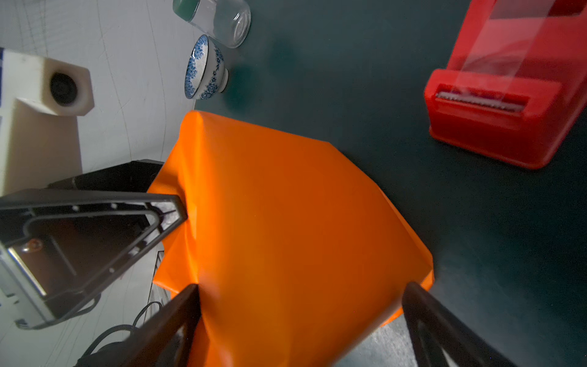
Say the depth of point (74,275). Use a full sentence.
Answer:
From the viewpoint of this photo, point (74,275) is 10.7 centimeters away.
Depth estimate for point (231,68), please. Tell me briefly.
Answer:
In camera coordinates, point (231,68) has a depth of 43.2 centimeters.
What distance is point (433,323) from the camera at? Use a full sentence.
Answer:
The estimated depth of point (433,323) from the camera is 7.0 centimeters.
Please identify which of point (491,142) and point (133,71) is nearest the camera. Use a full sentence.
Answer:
When point (491,142) and point (133,71) are compared by distance to the camera, the closer is point (491,142).
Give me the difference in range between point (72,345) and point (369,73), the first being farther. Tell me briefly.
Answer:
The range offset of point (72,345) beyond point (369,73) is 32.7 centimeters.
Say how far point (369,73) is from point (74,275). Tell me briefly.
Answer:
From point (369,73) to point (74,275) it is 25.2 centimeters.
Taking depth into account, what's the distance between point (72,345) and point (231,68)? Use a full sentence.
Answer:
A straight line from point (72,345) to point (231,68) would be 76.6 centimeters long.
